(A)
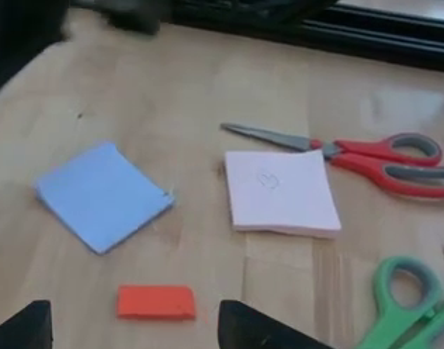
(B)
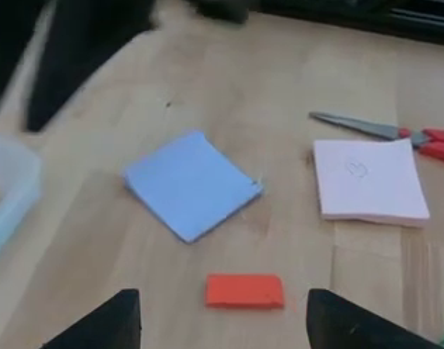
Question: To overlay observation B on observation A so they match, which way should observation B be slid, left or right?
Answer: left

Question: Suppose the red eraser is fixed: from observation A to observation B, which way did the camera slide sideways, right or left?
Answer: left

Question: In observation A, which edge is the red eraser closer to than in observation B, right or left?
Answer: left

